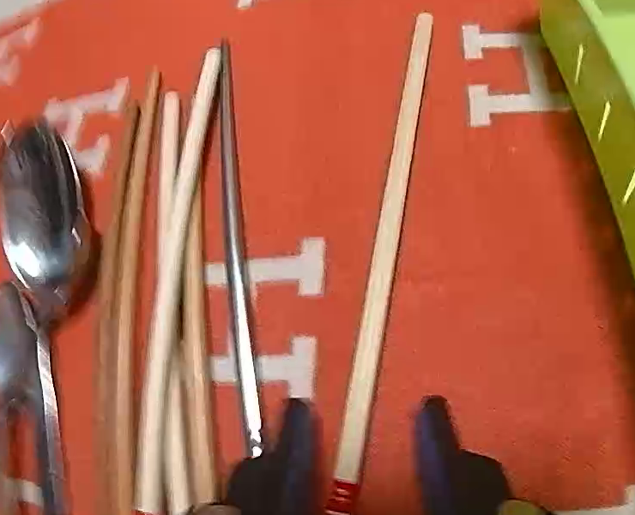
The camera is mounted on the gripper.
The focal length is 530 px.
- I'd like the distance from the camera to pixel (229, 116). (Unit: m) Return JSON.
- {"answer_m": 0.167}
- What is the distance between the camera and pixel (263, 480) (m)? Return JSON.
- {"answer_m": 0.092}
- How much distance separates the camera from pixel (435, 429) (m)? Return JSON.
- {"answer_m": 0.103}
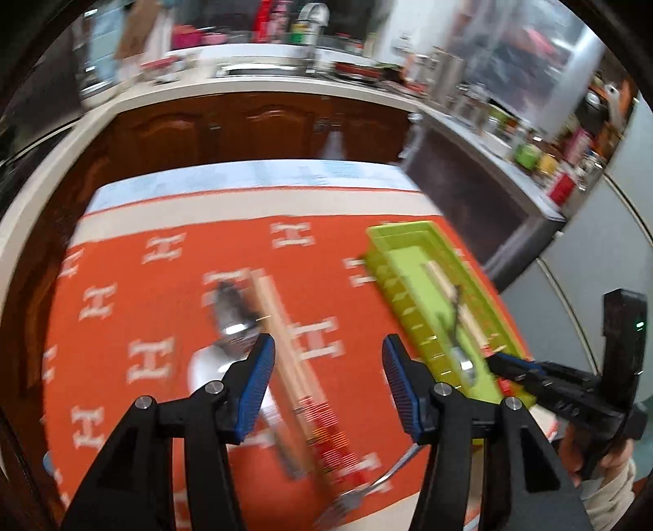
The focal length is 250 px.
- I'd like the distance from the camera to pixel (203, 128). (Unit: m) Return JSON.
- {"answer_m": 0.624}
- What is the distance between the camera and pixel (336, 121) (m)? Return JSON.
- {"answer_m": 0.775}
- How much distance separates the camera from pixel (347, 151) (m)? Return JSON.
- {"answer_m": 0.899}
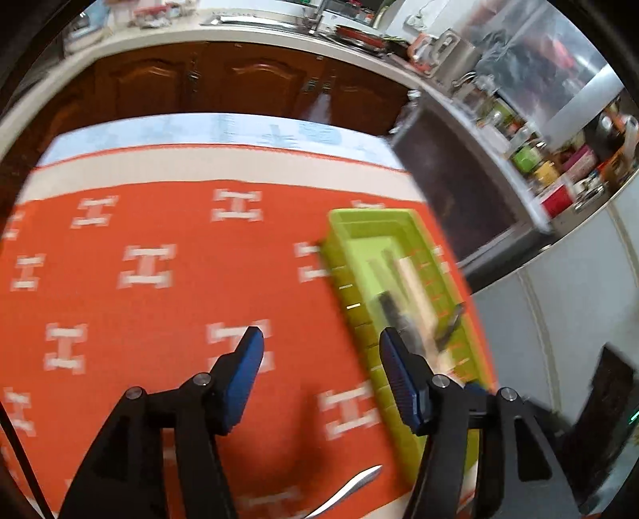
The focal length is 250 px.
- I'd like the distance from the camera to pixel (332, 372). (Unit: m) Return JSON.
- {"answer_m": 0.206}
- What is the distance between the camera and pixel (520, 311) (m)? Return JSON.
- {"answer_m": 0.489}
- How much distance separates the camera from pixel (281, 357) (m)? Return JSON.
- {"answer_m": 0.197}
